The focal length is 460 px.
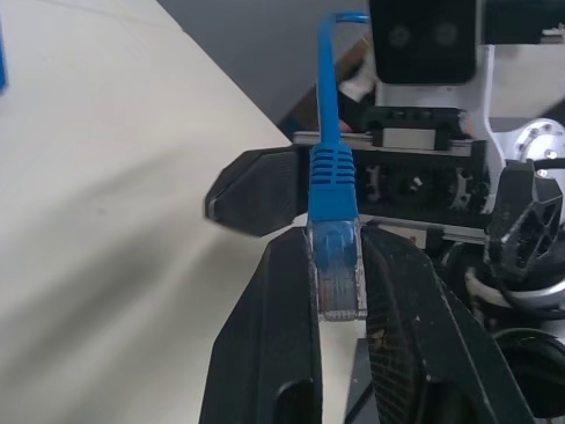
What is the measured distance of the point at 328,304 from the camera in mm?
91

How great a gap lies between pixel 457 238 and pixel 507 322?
174 mm

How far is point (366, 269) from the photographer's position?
0.089 meters

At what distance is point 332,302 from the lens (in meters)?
0.090

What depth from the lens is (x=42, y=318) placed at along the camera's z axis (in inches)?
7.97

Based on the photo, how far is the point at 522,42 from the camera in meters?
0.150

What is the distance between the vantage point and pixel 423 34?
15.8cm

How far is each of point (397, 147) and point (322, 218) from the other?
81 mm

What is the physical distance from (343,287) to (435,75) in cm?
10.9

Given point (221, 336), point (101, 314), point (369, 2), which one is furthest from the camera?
point (101, 314)

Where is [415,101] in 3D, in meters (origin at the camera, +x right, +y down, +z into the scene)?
(0.052, -0.044, 0.177)

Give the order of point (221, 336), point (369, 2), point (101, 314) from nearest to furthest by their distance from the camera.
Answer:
point (221, 336) → point (369, 2) → point (101, 314)

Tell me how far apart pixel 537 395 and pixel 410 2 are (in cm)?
25.2

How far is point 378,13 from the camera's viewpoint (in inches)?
6.31

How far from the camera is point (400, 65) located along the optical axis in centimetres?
16.9

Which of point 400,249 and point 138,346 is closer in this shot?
point 400,249

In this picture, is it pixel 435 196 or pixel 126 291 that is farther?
pixel 126 291

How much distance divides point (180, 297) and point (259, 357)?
218mm

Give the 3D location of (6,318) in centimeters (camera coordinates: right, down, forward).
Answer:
(-11.4, 4.4, 19.2)

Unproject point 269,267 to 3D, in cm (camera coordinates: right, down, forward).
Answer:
(-0.2, 1.0, 8.2)

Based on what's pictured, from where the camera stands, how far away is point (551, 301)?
284 millimetres

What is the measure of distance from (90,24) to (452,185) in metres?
0.377

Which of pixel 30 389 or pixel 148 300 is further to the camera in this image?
pixel 148 300
